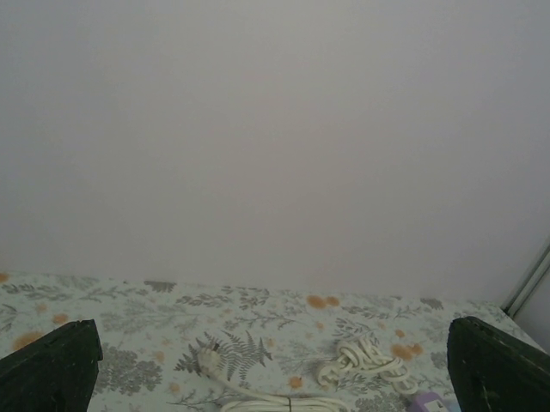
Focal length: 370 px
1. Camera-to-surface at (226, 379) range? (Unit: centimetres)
51.8
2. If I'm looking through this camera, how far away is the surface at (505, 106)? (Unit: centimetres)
66.6
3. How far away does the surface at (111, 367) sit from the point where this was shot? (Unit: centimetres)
50.6
